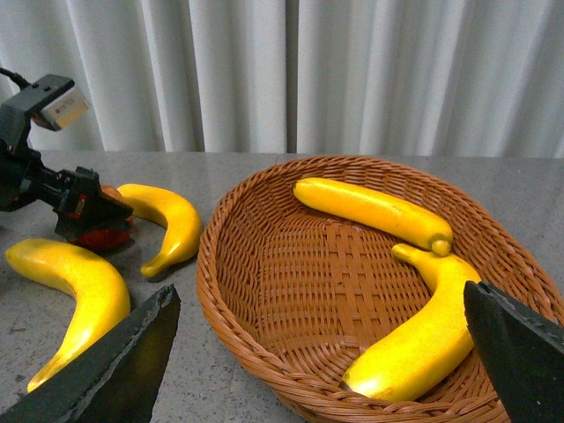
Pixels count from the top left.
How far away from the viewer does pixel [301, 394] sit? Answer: 17.2 cm
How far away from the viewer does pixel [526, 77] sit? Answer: 57.8 cm
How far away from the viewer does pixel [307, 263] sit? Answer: 35.1 cm
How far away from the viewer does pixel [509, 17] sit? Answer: 55.7 cm
